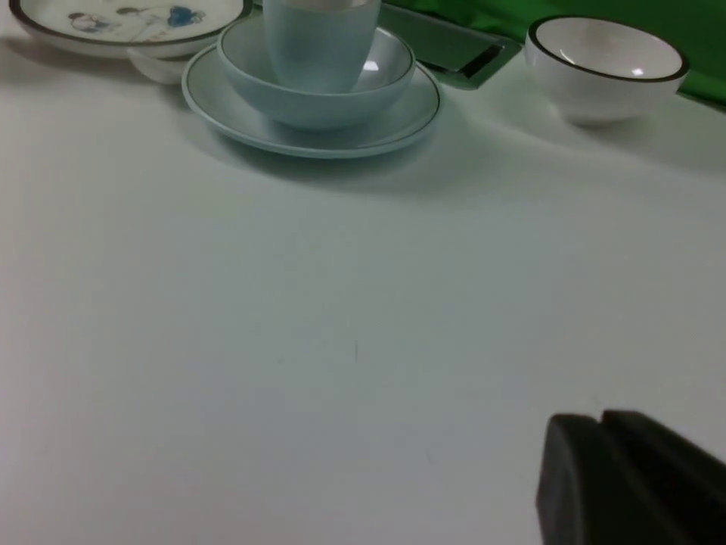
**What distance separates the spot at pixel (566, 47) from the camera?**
The depth of the spot at pixel (566, 47) is 22.6 inches.

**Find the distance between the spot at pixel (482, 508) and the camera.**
The distance from the camera to the spot at pixel (482, 508) is 11.0 inches.

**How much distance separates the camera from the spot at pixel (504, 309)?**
Looking through the camera, the spot at pixel (504, 309) is about 14.9 inches away.

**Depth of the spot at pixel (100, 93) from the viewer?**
The camera's distance to the spot at pixel (100, 93) comes out to 21.7 inches.

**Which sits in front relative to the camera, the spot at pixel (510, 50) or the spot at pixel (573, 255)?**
In the comparison between the spot at pixel (510, 50) and the spot at pixel (573, 255), the closer to the camera is the spot at pixel (573, 255).

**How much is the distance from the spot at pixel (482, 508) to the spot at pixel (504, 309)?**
distance from the spot at pixel (482, 508) to the spot at pixel (504, 309) is roughly 5.0 inches

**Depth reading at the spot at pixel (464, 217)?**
The spot at pixel (464, 217) appears at a camera distance of 17.7 inches.

